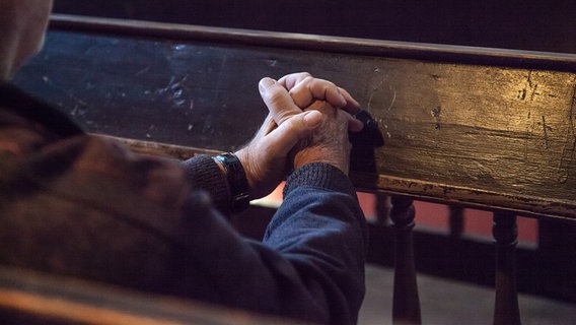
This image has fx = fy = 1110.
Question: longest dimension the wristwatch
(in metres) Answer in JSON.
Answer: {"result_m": 0.08}

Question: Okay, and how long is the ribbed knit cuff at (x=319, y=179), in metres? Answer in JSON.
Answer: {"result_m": 0.07}

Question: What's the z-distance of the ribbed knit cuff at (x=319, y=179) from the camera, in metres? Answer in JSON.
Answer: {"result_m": 1.30}

